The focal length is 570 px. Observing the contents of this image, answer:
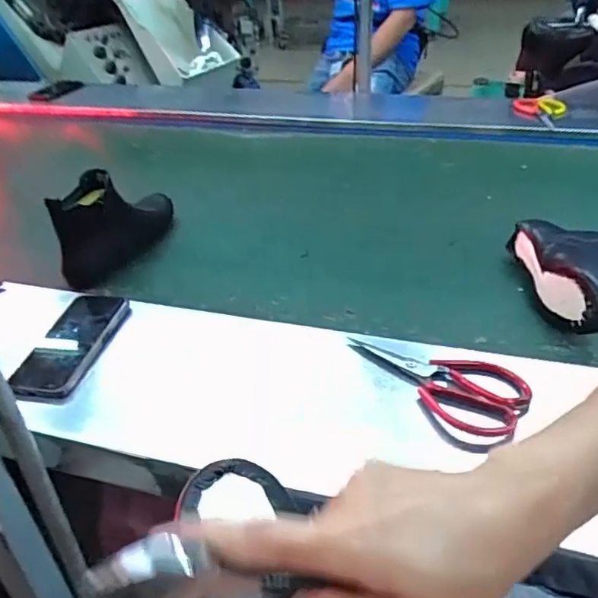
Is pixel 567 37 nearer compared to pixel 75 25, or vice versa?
pixel 567 37

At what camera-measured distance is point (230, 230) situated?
98.7 cm

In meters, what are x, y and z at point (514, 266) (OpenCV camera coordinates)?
(0.322, -0.048, 0.849)

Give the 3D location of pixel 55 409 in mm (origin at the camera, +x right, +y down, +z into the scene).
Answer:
(-261, 118, 608)

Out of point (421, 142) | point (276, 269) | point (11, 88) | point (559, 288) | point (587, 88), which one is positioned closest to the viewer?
point (559, 288)

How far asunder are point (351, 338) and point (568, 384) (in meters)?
0.239

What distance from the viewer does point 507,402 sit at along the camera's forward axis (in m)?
0.575

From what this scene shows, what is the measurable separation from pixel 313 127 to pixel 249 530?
1198mm

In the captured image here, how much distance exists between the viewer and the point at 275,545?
233mm

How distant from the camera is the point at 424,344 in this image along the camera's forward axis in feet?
2.163

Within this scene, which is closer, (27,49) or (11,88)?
(11,88)

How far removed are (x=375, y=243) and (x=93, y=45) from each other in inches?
56.42

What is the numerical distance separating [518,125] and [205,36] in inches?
50.01

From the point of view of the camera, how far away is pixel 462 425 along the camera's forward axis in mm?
549

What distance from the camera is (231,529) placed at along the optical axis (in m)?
0.233

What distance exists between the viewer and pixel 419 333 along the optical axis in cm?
70.7

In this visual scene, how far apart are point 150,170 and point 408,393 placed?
2.495ft

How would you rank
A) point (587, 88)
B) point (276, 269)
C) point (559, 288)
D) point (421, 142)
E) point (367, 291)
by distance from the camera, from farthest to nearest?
point (587, 88), point (421, 142), point (276, 269), point (367, 291), point (559, 288)

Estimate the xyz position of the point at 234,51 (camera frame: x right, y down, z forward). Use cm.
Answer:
(-22.8, -87.8, 201.9)

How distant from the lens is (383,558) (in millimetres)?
233

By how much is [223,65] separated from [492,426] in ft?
5.473

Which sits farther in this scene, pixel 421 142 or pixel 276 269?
pixel 421 142

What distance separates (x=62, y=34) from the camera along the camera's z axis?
2.098 metres
